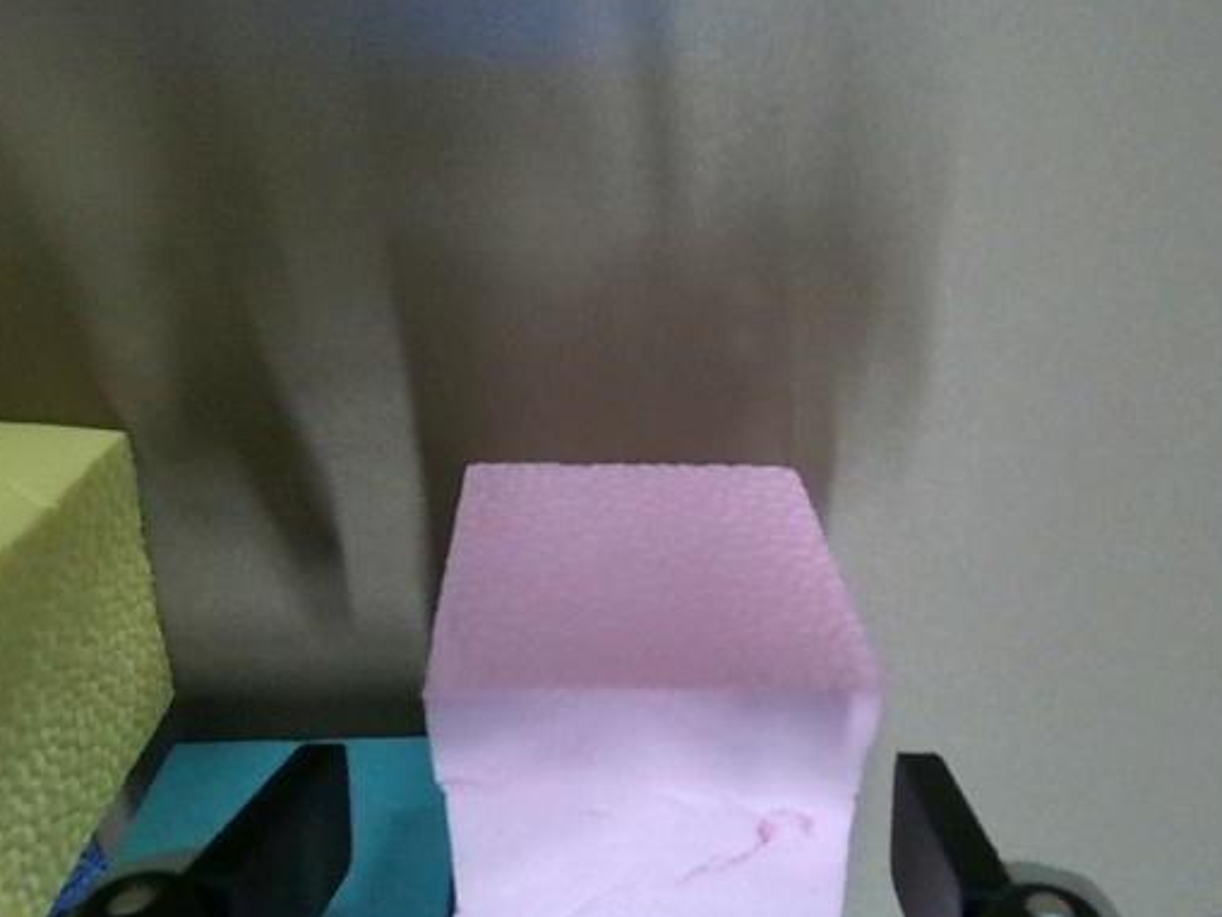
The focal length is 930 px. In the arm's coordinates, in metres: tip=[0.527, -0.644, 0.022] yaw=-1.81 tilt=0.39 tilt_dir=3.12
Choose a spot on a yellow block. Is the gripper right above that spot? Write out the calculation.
Yellow block: pixel (13, 656)
Spot straight below the gripper: (623, 801)
Error right in the image: about -0.081 m
Error up in the image: about 0.049 m
Image right, in the arm's axes = (cos(yaw), sin(yaw)) = (cos(-1.81), sin(-1.81)) = (-0.237, -0.972)
Image up, in the arm's axes = (-sin(yaw), cos(yaw)) = (0.972, -0.237)
Move = error right * image right + error up * image up = -0.081 * (-0.237, -0.972) + 0.049 * (0.972, -0.237) = (0.067, 0.067) m
Target = tip + move = (0.527, -0.644) + (0.067, 0.067) = (0.594, -0.577) m
Length of the move = sqrt(0.067^2 + 0.067^2) = 0.095 m
Lined up (within 0.02 m)? 0.095 >= 0.02, so no
